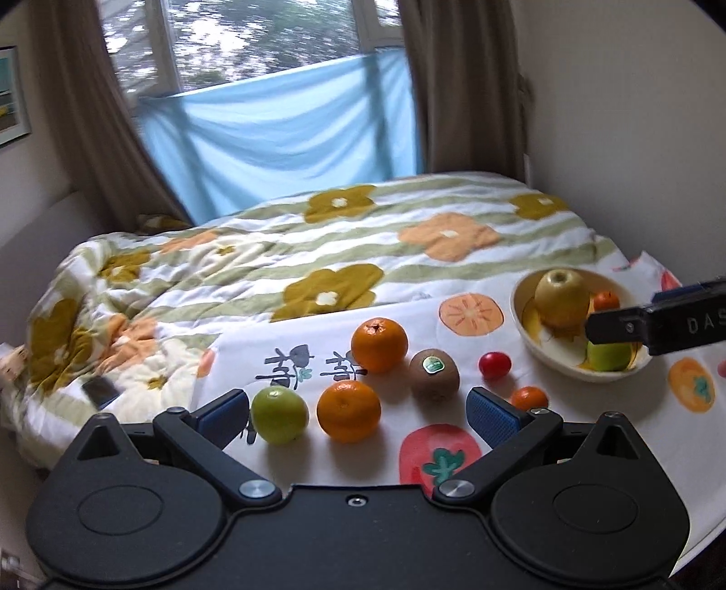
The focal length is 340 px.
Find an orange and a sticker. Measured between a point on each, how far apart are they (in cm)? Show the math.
Orange: at (348, 410), depth: about 28.6 cm
Sticker: at (433, 366), depth: about 31.3 cm
Difference across the image: about 8.7 cm
Depth difference = 31.3 - 28.6 = 2.7 cm
Total distance = sqrt(difference across the image^2 + depth difference^2) = sqrt(8.7^2 + 2.7^2) = 9.1 cm
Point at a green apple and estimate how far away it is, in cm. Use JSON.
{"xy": [280, 415], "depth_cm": 29.2}
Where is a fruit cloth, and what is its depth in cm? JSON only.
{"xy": [605, 401], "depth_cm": 27.6}
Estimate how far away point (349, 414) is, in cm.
28.5
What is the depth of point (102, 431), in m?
0.07
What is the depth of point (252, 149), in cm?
142.9
